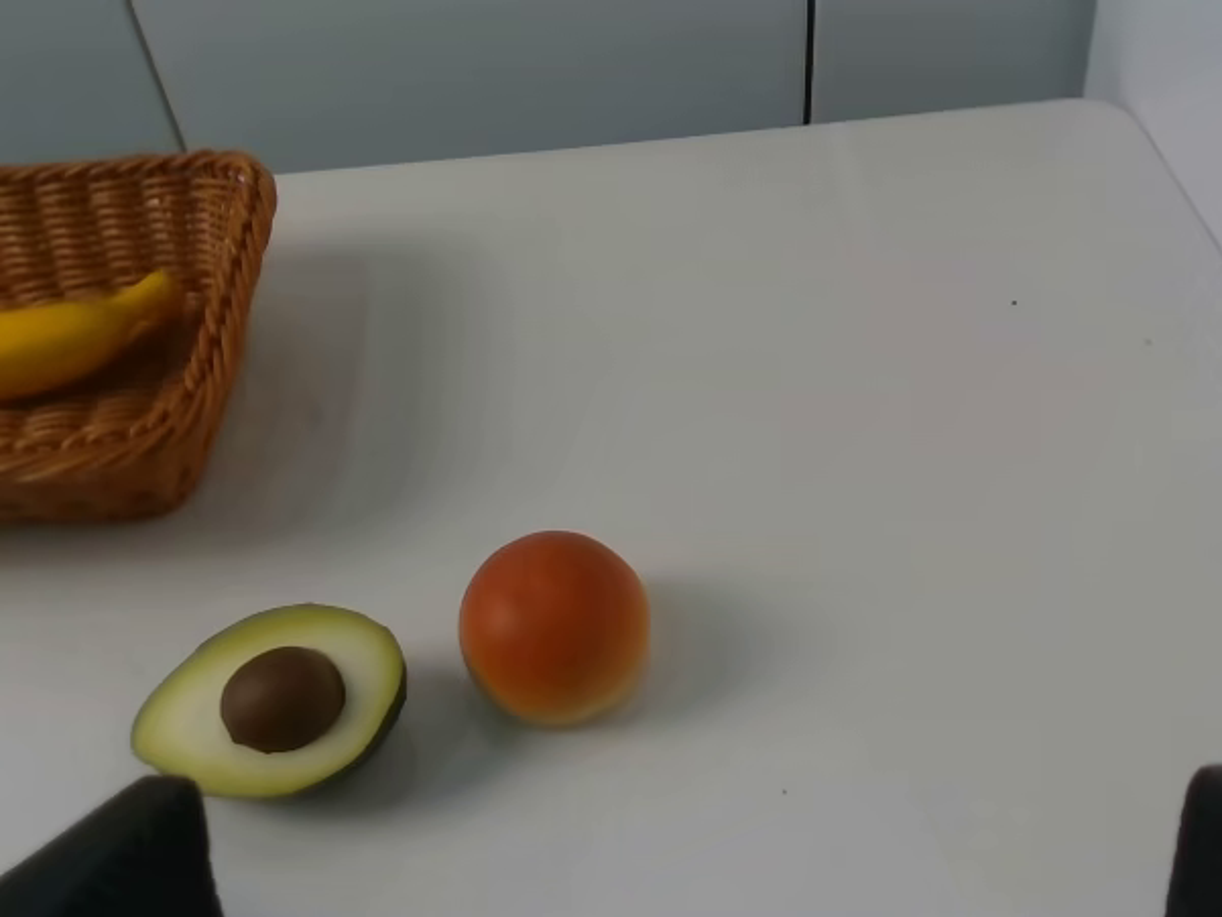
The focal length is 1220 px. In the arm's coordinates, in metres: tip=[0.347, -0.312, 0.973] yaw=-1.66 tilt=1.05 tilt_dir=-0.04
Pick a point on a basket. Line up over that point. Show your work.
Basket: pixel (123, 450)
Spot straight below the gripper: below the image
Error right in the image ≈ -0.207 m
Error up in the image ≈ 0.233 m
Image right, in the arm's axes = (cos(yaw), sin(yaw)) = (cos(-1.66), sin(-1.66)) = (-0.089, -0.996)
Image up, in the arm's axes = (-sin(yaw), cos(yaw)) = (0.996, -0.089)
Move = error right × image right + error up × image up = -0.207 × (-0.089, -0.996) + 0.233 × (0.996, -0.089) = (0.250, 0.185) m
New position = tip + move = (0.347, -0.312) + (0.250, 0.185) = (0.597, -0.127) m
Distance to move = √(0.250² + 0.185²) = 0.311 m
Already lined up (within 0.02 m)? 0.311 ≥ 0.02, so no
